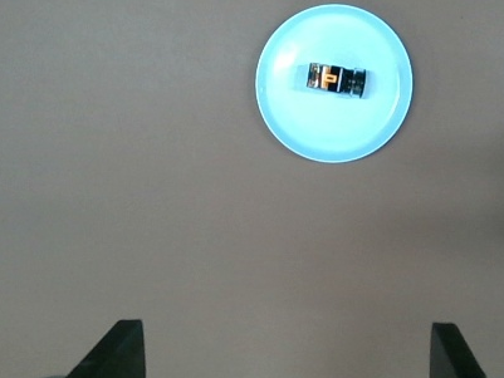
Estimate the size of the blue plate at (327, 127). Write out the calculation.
Real size ≈ 18.6 cm
Edge pixels: (334, 5), (334, 162)
Size in pixels = 162 − 5 = 157 px
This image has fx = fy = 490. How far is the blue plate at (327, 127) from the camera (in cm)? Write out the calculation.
Distance from the camera = focal length × real size / size in pixels = 490 × 18.6 / 157 = 58.1 cm
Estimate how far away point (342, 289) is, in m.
0.635
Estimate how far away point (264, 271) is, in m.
0.636
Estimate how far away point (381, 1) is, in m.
0.579
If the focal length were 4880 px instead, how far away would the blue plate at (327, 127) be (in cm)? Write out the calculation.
Distance from the camera = focal length × real size / size in pixels = 4880 × 18.6 / 157 = 578.1 cm
